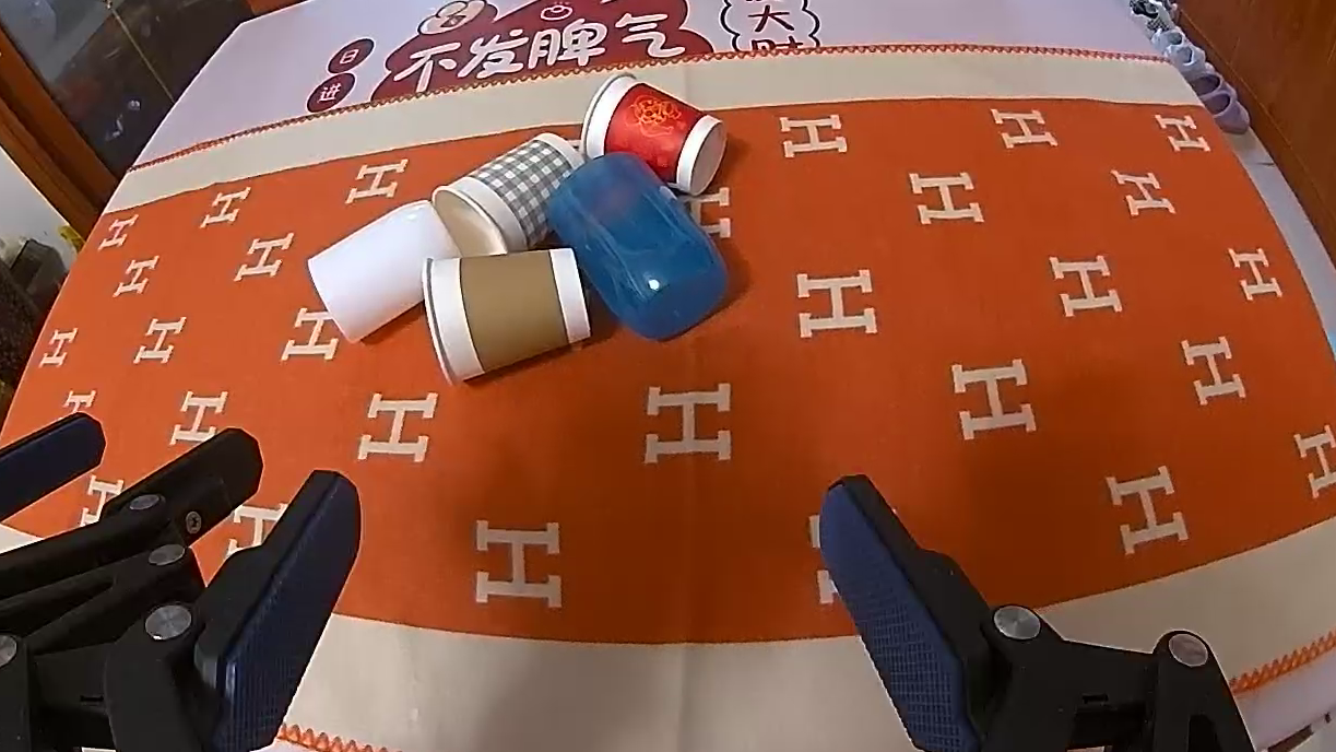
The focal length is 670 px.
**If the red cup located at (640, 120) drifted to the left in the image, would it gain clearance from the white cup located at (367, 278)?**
no

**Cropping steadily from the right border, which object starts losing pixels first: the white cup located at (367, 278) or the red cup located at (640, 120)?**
the red cup

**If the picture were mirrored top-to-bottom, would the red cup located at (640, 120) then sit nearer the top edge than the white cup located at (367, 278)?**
no

